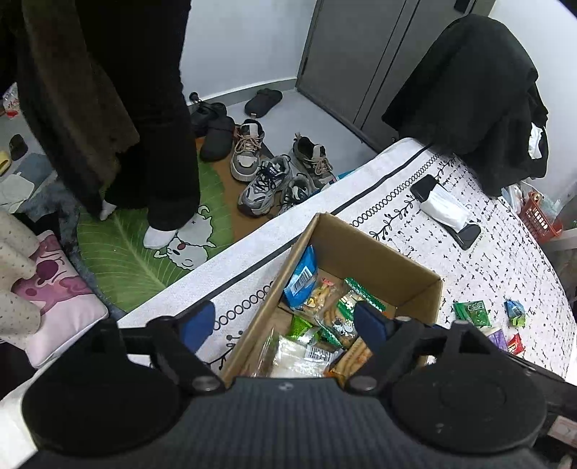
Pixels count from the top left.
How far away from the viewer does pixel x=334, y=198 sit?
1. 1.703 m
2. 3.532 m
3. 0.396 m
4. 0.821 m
3
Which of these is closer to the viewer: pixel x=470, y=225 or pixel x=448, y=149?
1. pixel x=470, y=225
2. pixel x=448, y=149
1
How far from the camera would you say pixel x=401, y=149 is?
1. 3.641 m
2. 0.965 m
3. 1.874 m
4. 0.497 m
4
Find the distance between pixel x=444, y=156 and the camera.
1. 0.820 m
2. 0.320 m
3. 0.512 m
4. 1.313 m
3
